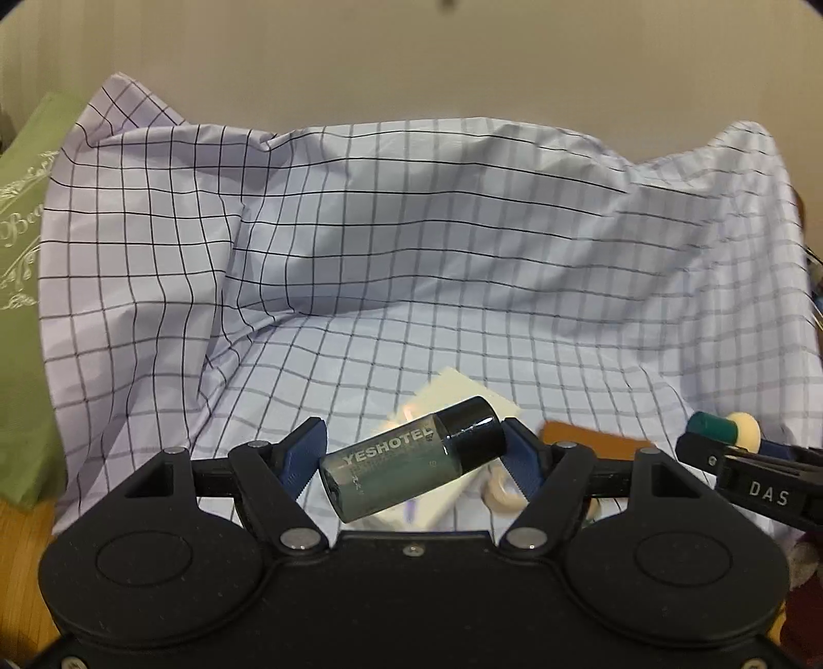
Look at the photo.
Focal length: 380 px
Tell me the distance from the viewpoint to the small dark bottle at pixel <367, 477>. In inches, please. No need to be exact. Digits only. 5
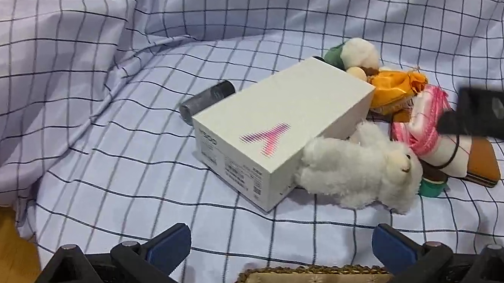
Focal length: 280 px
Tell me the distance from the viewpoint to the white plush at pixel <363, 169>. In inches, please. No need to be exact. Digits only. 9
